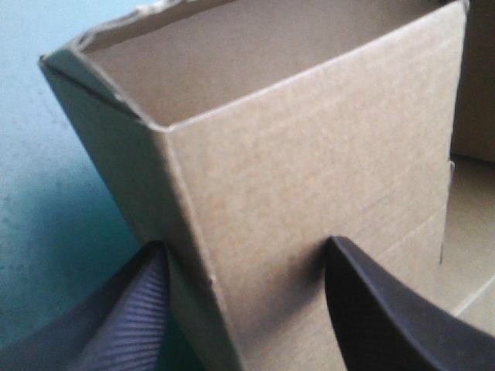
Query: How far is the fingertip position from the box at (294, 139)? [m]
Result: 0.047
